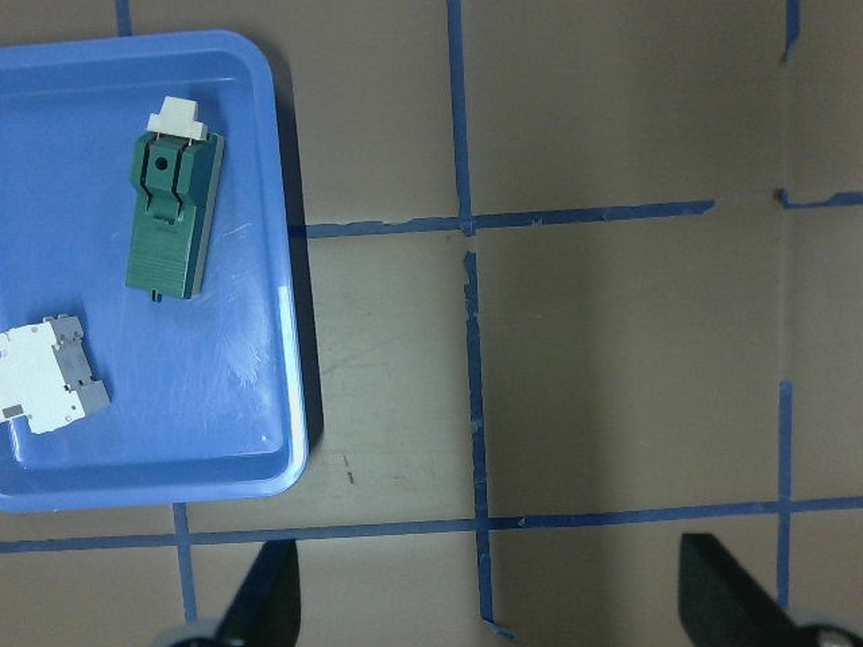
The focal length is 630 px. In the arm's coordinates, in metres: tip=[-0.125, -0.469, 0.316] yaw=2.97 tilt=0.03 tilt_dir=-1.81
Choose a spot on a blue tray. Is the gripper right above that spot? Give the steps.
Blue tray: at (202, 423)
Spot straight below the gripper: (454, 365)
Error right in the picture ≈ -0.197 m
Error up in the picture ≈ -0.042 m
Picture right, in the arm's axes = (cos(yaw), sin(yaw)) = (cos(2.97), sin(2.97)) = (-0.985, 0.171)
Picture up, in the arm's axes = (-sin(yaw), cos(yaw)) = (-0.171, -0.985)
Move = error right * picture right + error up * picture up = -0.197 * (-0.985, 0.171) + (-0.042) * (-0.171, -0.985) = (0.201, 0.008) m
Target = tip + move = (-0.125, -0.469) + (0.201, 0.008) = (0.076, -0.461) m
Length of the move = sqrt(0.201^2 + 0.008^2) = 0.201 m
Lined up (within 0.02 m)? 0.201 >= 0.02, so no
